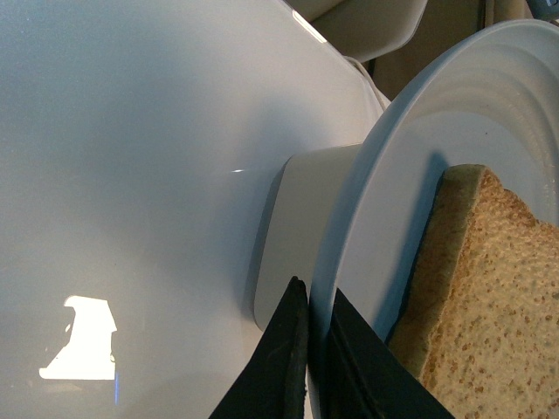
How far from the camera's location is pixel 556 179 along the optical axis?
0.178 meters

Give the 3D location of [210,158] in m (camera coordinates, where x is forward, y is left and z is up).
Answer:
(0.407, 0.080, 0.065)

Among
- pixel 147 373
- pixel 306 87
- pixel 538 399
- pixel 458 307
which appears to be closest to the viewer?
pixel 458 307

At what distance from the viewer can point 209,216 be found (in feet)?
1.310

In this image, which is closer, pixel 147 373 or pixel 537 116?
pixel 537 116

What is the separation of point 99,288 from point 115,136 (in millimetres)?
148

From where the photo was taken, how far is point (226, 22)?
0.433 meters

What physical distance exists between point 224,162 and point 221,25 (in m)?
0.172

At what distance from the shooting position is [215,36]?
0.422m

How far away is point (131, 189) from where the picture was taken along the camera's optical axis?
348 millimetres

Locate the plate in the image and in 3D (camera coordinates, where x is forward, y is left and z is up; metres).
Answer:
[410, 175], at (0.128, -0.049, 0.014)

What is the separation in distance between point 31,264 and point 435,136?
32.1 centimetres

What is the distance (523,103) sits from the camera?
0.500 ft

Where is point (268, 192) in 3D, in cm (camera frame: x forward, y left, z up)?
(45.4, 1.4, 2.9)

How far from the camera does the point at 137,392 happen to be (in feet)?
1.118

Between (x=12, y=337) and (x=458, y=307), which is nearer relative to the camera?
(x=458, y=307)

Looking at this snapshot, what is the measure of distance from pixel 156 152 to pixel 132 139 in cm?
2.7

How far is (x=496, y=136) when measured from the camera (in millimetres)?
155
